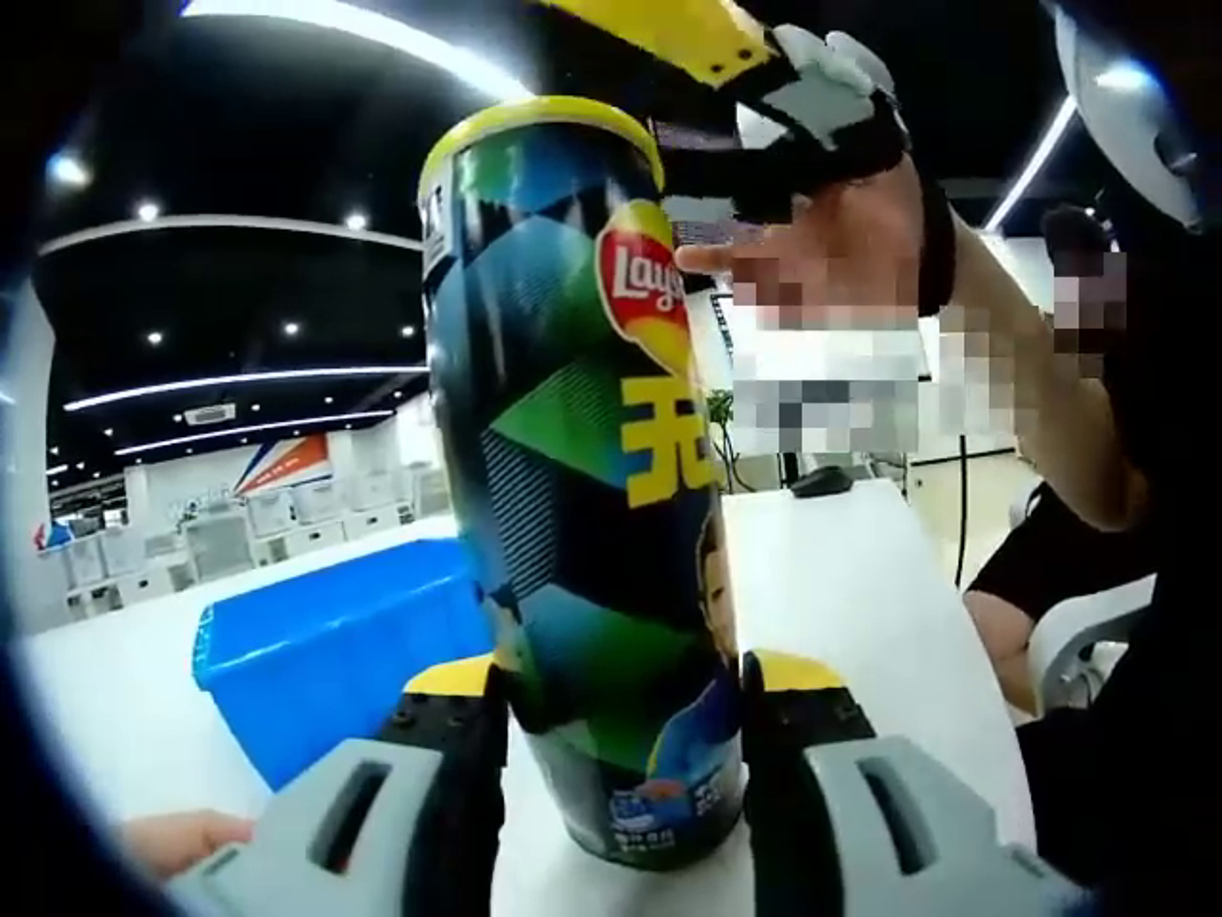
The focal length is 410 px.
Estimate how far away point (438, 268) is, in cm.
7.1
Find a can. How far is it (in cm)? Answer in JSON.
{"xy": [562, 367], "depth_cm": 6.7}
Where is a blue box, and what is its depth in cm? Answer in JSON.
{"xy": [346, 629], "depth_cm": 14.2}
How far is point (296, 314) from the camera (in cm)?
283.0
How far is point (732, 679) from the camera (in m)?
0.084
